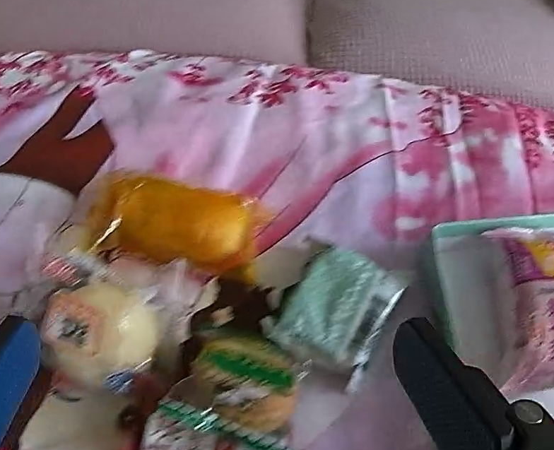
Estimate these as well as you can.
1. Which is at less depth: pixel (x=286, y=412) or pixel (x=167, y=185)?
pixel (x=286, y=412)
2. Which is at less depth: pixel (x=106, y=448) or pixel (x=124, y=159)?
pixel (x=106, y=448)
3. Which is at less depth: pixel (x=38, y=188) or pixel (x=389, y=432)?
pixel (x=389, y=432)
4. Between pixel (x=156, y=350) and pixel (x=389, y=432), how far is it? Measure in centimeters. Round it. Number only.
13
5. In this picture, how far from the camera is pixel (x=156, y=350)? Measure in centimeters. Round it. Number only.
21
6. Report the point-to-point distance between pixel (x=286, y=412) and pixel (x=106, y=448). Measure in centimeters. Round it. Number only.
10
